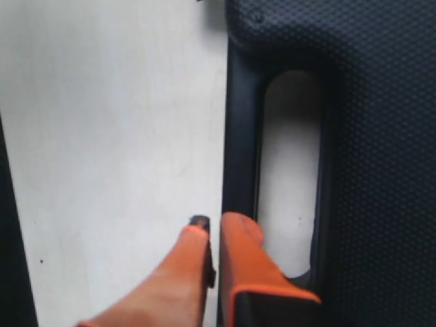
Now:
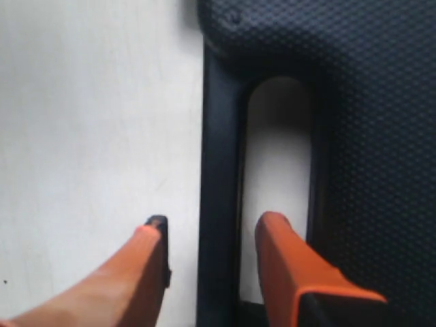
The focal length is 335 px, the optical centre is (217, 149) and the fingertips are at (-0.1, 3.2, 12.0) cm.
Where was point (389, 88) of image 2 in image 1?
[387, 76]
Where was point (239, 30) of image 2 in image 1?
[261, 28]
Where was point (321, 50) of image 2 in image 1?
[330, 43]
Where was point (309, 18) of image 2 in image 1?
[321, 16]
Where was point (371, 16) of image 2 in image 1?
[374, 14]
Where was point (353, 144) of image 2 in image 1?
[356, 130]
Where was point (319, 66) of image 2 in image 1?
[329, 57]
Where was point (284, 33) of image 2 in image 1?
[300, 30]
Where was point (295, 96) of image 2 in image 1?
[307, 89]
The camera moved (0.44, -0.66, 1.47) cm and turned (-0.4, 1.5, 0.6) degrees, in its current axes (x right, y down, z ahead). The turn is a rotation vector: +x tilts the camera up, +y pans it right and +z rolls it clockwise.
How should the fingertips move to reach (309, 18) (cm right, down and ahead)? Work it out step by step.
In image 1: (321, 16)
Lens distortion: small
Corrected for the turn = (321, 16) rotated by (0.4, -1.5, -0.6) degrees = (310, 13)
Disparity in y = 13 - 18 = -5 px, too small to triangulate
Estimated depth ≈ 10.6 cm
Right of the camera = (x - centre x) × depth / focal length = (309 - 217) × 10.6 / 335 = 2.9 cm
Down from the camera = (y - centre y) × depth / focal length = (18 - 149) × 10.6 / 335 = -4.1 cm
From the fingertips = (right, down, depth) - fingertips = (2.9, -4.1, 10.6) - (-0.1, 3.2, 12.0) = (3.0, -7.3, -1.4) cm
Is that point where the fingertips would close? no
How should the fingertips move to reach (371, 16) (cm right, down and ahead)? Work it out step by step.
In image 1: (374, 14)
Lens distortion: small
Corrected for the turn = (374, 14) rotated by (0.4, -1.5, -0.6) degrees = (362, 11)
Disparity in x = 362 - 371 = -9 px, too small to triangulate
Estimated depth ≈ 10.3 cm
Right of the camera = (x - centre x) × depth / focal length = (371 - 217) × 10.3 / 335 = 4.7 cm
Down from the camera = (y - centre y) × depth / focal length = (16 - 149) × 10.3 / 335 = -4.1 cm
From the fingertips = (right, down, depth) - fingertips = (4.7, -4.1, 10.3) - (-0.1, 3.2, 12.0) = (4.8, -7.3, -1.7) cm
Is that point where the fingertips would close? no
